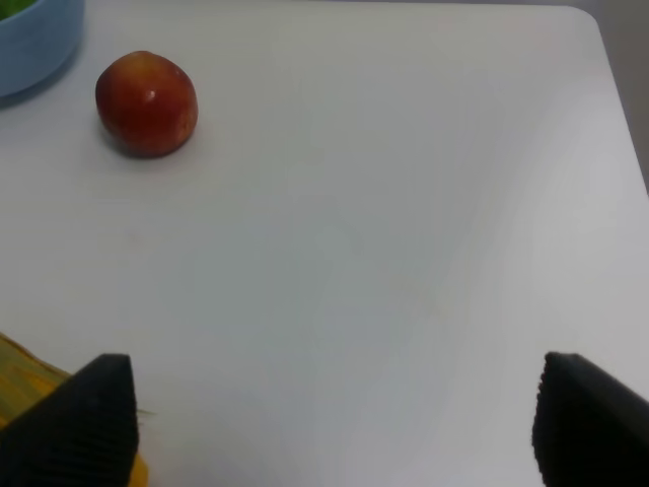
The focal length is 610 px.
> What distance separates the surface at (158, 411) from the surface at (518, 129)? In metres, please.
roughly 0.349 meters
> What is the Euclidean distance between the surface at (487, 456) and the surface at (626, 60)? In metres, please.
roughly 0.448 meters
> What's the distance from my viewpoint to the surface at (518, 129)? In metres, please.
roughly 0.501 meters
> Which one's nearer, the surface at (251, 180) or the surface at (158, 411)?
the surface at (158, 411)
